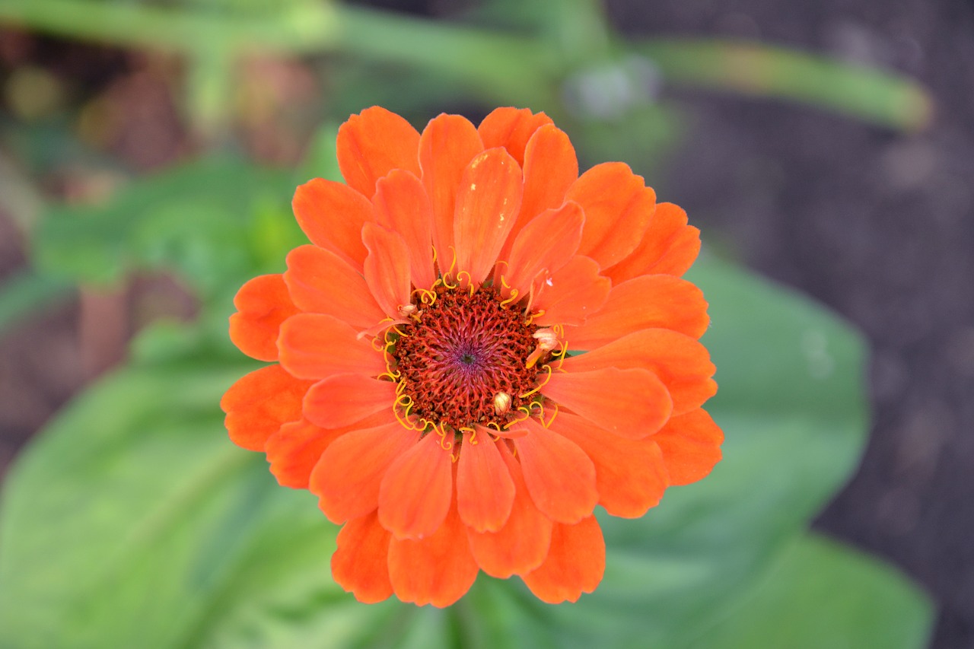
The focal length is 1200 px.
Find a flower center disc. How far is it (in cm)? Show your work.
Pixel: (466, 358)
Edge pixels: (435, 288), (504, 423)
Size in pixels = √((504 − 435)² + (423 − 288)²) = 152 px
Physical size ≈ 2.1 cm
Distance from the camera = focal length × physical size ÷ size in pixels = 1200 × 2.1 ÷ 152 = 16.6 cm
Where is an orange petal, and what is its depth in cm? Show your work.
Pixel: (661, 361)
Edge pixels: (570, 343), (716, 384)
Size in pixels = √((716 − 570)² + (384 − 343)²) = 152 px
Physical size ≈ 1.8 cm
Distance from the camera = focal length × physical size ÷ size in pixels = 1200 × 1.8 ÷ 152 = 14.2 cm
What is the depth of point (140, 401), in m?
0.200
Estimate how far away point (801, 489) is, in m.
0.199
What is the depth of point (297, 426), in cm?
14.1
